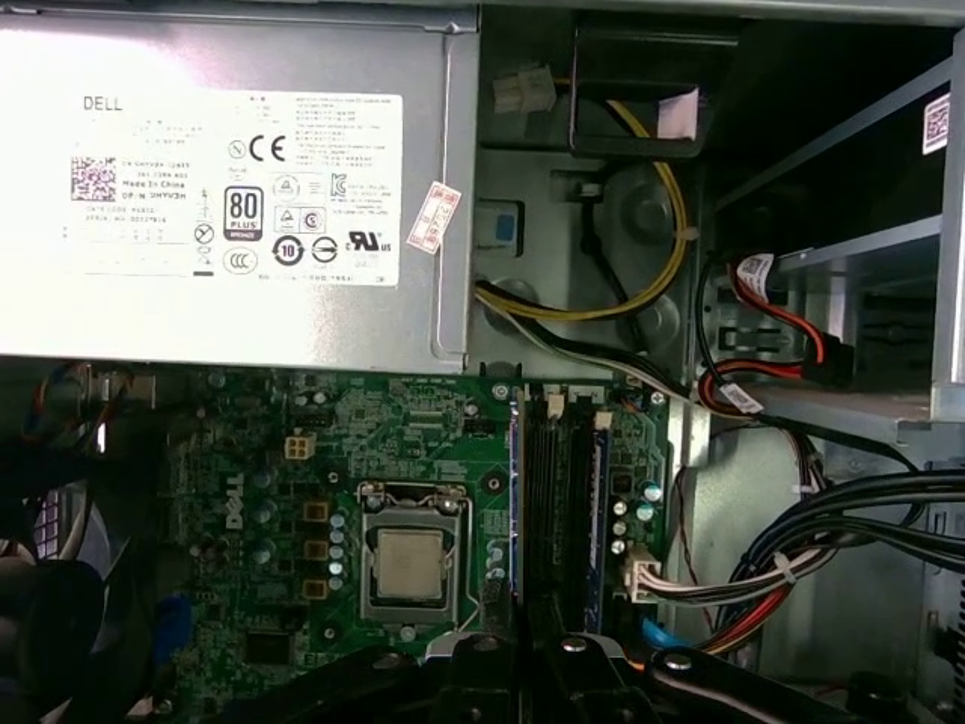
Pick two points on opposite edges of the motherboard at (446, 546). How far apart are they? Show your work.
Real size: about 22.6 cm
Edges: (181, 546), (662, 546)
Apparent size = 662 - 181 = 481 px
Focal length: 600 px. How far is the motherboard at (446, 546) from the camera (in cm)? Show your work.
Distance = focal length * real size / apparent size = 600 * 22.6 / 481 = 28.2 cm
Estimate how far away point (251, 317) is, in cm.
13.4
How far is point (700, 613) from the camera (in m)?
0.270
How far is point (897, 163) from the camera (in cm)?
15.6
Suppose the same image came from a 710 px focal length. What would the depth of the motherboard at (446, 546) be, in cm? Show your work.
Distance = focal length * real size / apparent size = 710 * 22.6 / 481 = 33.4 cm
